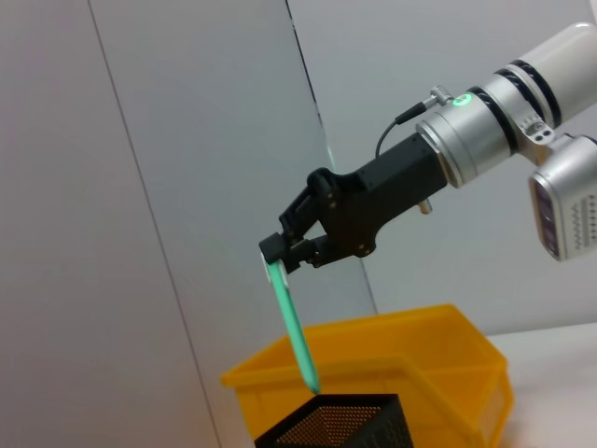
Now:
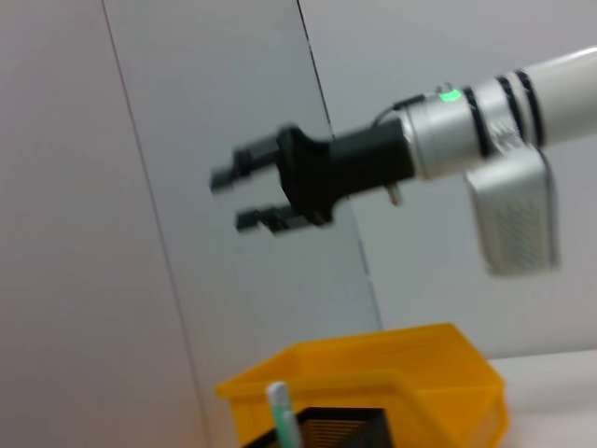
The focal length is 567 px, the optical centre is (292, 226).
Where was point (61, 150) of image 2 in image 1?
[52, 142]
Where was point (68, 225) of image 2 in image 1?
[64, 219]
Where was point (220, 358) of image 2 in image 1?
[222, 347]
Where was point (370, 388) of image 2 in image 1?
[379, 373]
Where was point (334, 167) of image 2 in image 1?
moved
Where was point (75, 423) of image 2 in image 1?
[81, 419]
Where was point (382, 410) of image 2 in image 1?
[396, 395]
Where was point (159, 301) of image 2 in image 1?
[159, 292]
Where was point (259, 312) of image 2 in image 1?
[258, 299]
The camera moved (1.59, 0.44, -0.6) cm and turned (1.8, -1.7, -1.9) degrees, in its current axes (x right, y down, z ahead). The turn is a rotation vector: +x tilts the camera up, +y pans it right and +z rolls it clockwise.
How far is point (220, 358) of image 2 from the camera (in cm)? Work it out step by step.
Match in image 1: (222, 347)
Lens distortion: small
Without the rotation = (222, 347) rotated by (-1.8, 1.7, 1.9) degrees = (234, 363)
Disparity in x = 234 - 220 = 14 px
Pixels from centre = 234 - 292 = -58 px
Depth = (focal length × move right - pixels from centre × move ahead) / disparity = (567 × 1.59 - (-58) × (-0.6)) / 14 = (901.53 - 34.8) / 14 = 866.73 / 14 = 61.9 cm
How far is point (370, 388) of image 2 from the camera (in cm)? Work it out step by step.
Match in image 1: (379, 373)
Lens distortion: small
Without the rotation = (379, 373) rotated by (-1.8, 1.7, 1.9) degrees = (392, 396)
Disparity in x = 392 - 370 = 22 px
Pixels from centre = 392 - 292 = 100 px
Depth = (focal length × move right - pixels from centre × move ahead) / disparity = (567 × 1.59 - 100 × (-0.6)) / 22 = (901.53 - (-60)) / 22 = 961.53 / 22 = 43.7 cm
